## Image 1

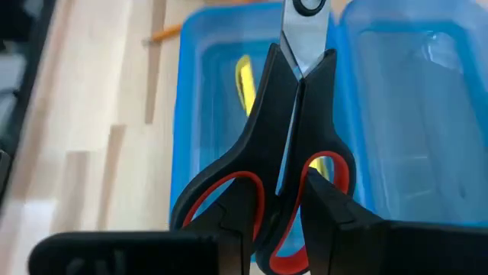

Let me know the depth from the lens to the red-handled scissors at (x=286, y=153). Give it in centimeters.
9.1
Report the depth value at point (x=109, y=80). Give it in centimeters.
26.5
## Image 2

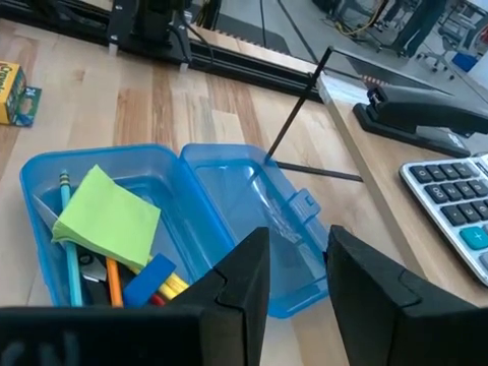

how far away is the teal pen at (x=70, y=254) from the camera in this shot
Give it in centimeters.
26.7
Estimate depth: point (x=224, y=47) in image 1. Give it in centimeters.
26.5
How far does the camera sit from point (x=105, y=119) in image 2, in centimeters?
41.9
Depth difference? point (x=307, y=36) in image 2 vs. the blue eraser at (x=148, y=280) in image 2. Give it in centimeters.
310.5
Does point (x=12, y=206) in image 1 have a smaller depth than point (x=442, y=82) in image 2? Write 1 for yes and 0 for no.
1
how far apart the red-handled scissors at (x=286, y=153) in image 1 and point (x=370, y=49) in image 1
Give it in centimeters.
21.1
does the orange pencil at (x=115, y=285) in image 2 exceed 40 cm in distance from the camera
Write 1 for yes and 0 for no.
0
